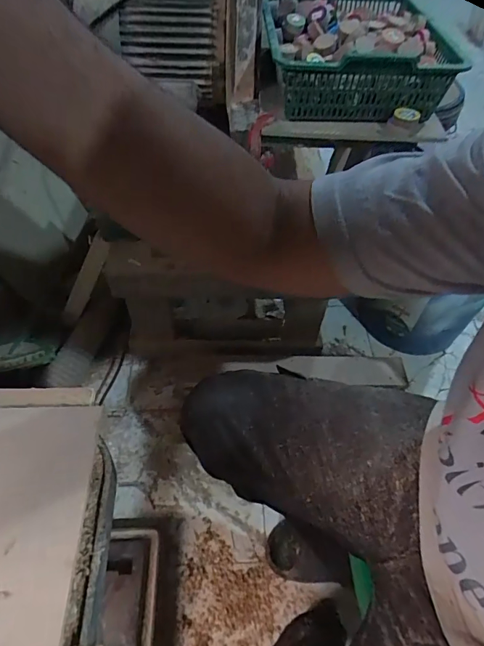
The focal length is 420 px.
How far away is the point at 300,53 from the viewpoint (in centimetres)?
54.4

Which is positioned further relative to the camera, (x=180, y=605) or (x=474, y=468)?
(x=180, y=605)

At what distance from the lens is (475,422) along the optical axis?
29.5cm

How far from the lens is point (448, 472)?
32.7 centimetres

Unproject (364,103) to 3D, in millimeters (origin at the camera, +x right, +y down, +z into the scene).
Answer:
(152, -272, 508)

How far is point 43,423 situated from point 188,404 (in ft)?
0.831

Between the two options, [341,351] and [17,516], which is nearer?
[17,516]

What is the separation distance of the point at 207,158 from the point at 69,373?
834 mm

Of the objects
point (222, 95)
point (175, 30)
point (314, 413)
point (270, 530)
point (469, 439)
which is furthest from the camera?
point (270, 530)

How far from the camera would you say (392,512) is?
45.0cm

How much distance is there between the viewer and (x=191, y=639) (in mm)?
711

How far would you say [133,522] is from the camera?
2.651 feet

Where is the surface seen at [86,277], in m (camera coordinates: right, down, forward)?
(-0.341, -0.099, 0.911)

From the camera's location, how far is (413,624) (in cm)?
39.9

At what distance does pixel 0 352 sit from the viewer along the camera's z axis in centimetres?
89.9

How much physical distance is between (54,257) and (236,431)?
27.68 inches

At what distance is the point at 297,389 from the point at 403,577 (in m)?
0.229

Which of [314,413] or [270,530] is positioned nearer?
[314,413]

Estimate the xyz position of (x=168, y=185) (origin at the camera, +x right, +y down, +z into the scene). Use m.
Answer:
(-0.042, -0.078, 0.235)

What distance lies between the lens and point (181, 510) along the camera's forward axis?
828 mm

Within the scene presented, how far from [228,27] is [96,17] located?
189 millimetres

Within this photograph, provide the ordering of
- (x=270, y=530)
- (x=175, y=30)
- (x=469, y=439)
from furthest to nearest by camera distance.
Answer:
(x=270, y=530) → (x=175, y=30) → (x=469, y=439)

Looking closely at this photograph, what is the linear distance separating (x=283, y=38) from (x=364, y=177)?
429 millimetres
